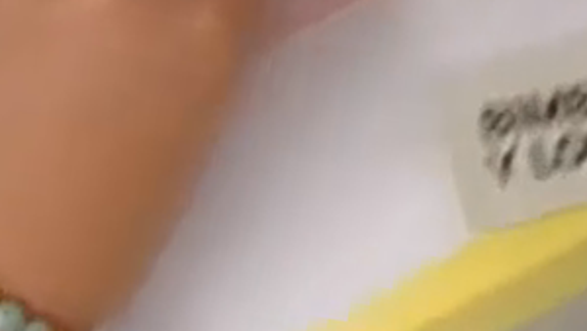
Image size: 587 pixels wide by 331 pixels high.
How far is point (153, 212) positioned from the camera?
33.6cm

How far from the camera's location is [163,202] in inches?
13.23

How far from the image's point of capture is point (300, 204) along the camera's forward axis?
36.3 centimetres

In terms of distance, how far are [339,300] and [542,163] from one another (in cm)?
6.1

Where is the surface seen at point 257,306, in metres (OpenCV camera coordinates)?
(-0.009, 0.034, 0.362)

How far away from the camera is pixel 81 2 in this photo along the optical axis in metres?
0.306

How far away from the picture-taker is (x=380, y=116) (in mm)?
369

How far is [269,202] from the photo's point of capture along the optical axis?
0.362 m

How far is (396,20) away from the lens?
1.225 feet

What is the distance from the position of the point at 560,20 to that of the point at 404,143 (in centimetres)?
5.1

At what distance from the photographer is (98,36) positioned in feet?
1.006

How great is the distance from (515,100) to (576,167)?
2.3 centimetres

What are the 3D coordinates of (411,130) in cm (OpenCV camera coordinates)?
(2.9, -0.9, 36.9)

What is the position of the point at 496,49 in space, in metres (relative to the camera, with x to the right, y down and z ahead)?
(0.051, -0.029, 0.372)

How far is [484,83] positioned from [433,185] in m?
0.029

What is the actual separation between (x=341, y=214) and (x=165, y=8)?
0.082m

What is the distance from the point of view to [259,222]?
36.2 cm
